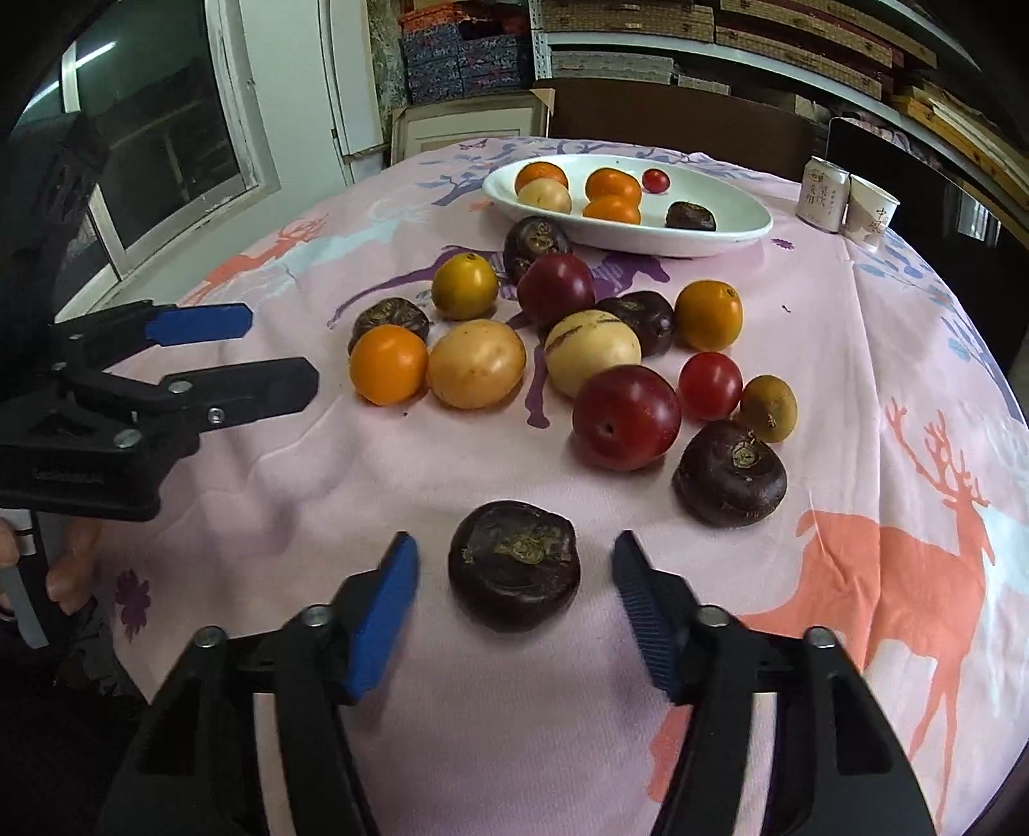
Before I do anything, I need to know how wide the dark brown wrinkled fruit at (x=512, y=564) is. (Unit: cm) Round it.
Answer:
4
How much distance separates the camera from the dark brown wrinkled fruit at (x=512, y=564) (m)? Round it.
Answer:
0.10
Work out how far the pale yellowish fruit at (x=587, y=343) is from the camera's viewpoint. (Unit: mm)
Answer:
153
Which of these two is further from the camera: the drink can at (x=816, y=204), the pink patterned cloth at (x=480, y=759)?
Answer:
drink can
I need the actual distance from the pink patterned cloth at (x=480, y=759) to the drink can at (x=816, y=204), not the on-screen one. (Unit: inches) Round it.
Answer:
23
